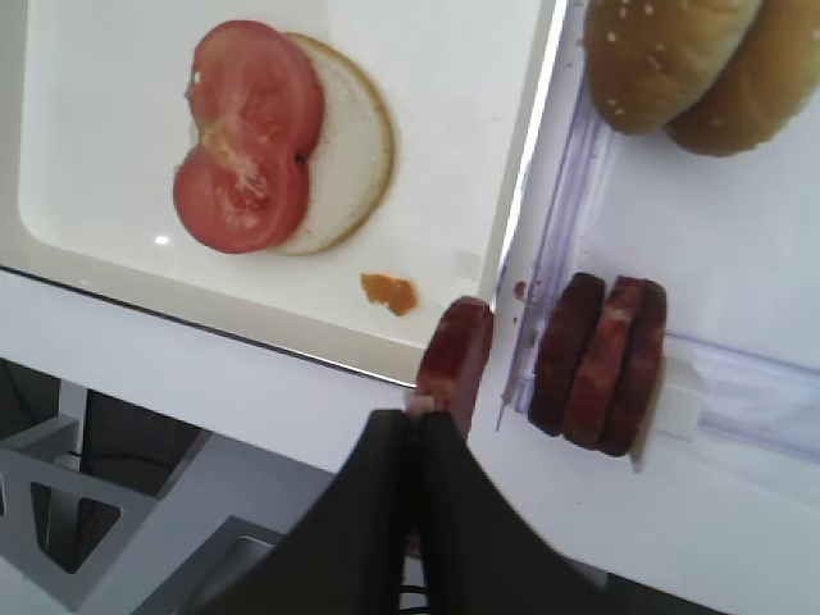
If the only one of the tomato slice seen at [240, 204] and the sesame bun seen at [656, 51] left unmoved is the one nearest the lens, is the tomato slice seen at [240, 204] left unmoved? No.
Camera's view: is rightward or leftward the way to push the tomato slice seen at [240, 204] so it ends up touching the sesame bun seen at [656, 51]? Rightward.
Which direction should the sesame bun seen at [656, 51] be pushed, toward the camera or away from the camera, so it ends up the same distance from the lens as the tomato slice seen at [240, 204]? Away from the camera.
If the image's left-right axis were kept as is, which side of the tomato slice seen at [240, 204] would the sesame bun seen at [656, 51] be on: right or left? Right.
